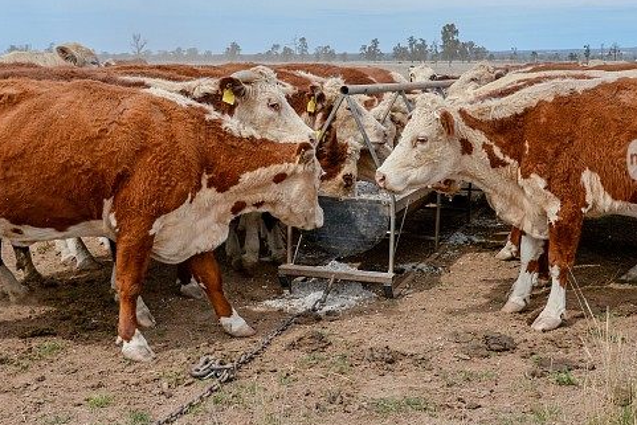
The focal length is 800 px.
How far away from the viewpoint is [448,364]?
22.0 feet

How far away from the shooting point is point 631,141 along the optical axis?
7.38 m

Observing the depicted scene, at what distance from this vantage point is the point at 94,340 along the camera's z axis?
24.8 ft

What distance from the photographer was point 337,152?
9.58 meters

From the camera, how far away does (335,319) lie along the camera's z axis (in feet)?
26.3

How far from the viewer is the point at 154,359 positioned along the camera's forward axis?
7042 mm

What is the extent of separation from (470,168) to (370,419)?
3415 mm

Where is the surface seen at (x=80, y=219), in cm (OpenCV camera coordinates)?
(-205, 5, 716)

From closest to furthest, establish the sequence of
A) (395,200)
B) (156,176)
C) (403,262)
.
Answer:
(156,176) < (395,200) < (403,262)

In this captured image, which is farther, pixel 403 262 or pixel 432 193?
pixel 432 193

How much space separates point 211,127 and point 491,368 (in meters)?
3.26

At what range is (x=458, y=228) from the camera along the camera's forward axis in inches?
488

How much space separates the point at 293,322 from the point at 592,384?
313cm

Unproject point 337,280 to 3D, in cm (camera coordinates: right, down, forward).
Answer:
(21, 73, 878)

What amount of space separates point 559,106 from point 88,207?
14.8 feet

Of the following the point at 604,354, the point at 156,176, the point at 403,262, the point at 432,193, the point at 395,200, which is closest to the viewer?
the point at 604,354

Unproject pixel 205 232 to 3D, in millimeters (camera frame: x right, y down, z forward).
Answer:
(-1031, 177, 7540)

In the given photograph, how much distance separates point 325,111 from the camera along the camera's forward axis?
9792 mm

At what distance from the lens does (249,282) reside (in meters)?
9.49

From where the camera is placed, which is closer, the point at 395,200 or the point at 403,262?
the point at 395,200

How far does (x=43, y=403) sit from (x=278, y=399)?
1.73 m

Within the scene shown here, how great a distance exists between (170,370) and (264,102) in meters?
2.76

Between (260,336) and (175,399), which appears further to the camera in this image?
(260,336)
